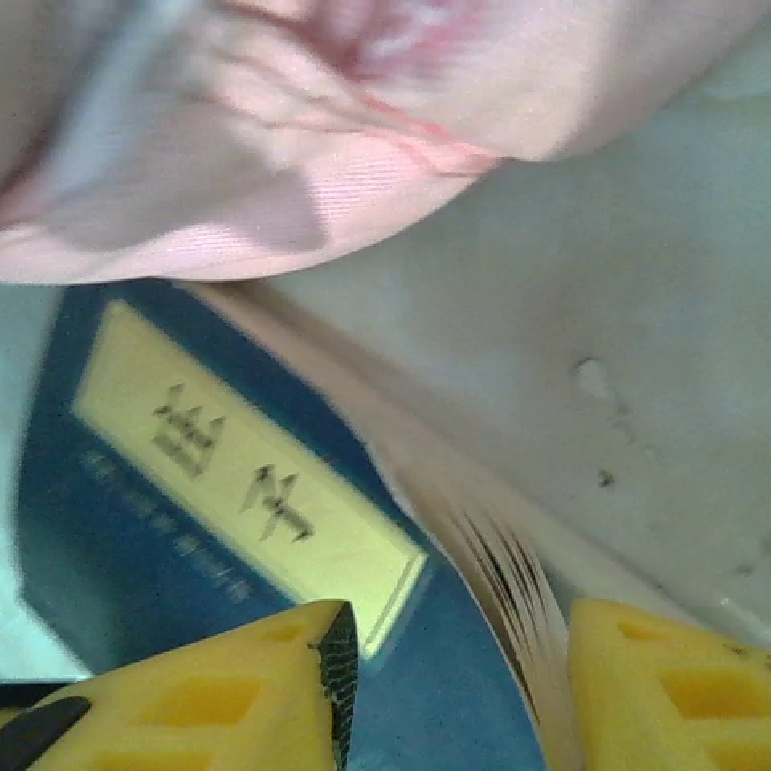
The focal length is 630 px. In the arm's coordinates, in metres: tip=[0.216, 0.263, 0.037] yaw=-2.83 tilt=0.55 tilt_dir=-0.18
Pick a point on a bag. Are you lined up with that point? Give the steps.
Bag: at (201, 140)
Where the gripper would land: (519, 568)
Error right in the image ≈ -0.059 m
Error up in the image ≈ 0.076 m
Image right, in the arm's axes = (cos(yaw), sin(yaw)) = (cos(-2.83), sin(-2.83)) = (-0.952, -0.307)
Image up, in the arm's axes = (-sin(yaw), cos(yaw)) = (0.307, -0.952)
Move = error right × image right + error up × image up = -0.059 × (-0.952, -0.307) + 0.076 × (0.307, -0.952) = (0.079, -0.054) m
Goal = tip + move = (0.216, 0.263) + (0.079, -0.054) = (0.295, 0.209) m
Distance to move = √(0.079² + (-0.054)²) = 0.096 m
Lined up (within 0.02 m)? 0.096 ≥ 0.02, so no
